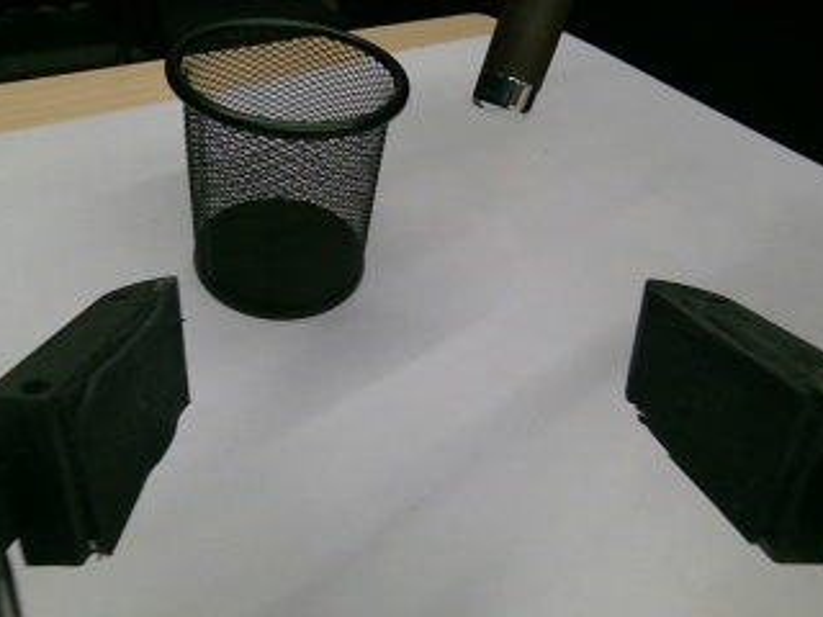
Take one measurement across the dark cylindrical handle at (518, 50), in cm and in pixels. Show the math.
Physical size: about 1.8 cm
Endpoints: (491, 40), (549, 62)
Apparent size = sqrt((549 - 491)^2 + (62 - 40)^2) = 62 px
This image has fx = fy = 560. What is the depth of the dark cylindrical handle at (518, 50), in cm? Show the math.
Depth = focal length * physical size / apparent size = 560 * 1.8 / 62 = 16.3 cm
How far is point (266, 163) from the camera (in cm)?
19.2
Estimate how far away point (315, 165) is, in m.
0.194
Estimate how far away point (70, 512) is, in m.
0.068
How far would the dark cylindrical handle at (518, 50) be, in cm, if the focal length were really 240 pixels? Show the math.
Depth = focal length * physical size / apparent size = 240 * 1.8 / 62 = 7.0 cm
